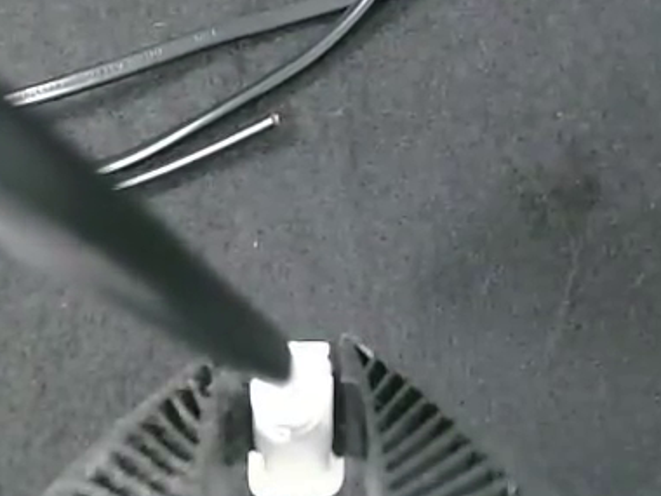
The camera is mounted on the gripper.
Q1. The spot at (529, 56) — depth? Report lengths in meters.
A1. I'd estimate 0.185 meters.

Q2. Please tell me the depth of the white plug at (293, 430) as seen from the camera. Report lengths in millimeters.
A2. The white plug at (293, 430) sits about 118 millimeters away.

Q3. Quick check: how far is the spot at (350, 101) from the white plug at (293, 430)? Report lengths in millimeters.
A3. I get 98 millimeters.

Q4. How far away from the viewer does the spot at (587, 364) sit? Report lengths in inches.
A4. The spot at (587, 364) sits about 6.8 inches away.

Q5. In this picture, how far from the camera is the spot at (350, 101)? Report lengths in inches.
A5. About 7.6 inches.

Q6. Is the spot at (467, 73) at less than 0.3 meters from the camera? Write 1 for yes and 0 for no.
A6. 1

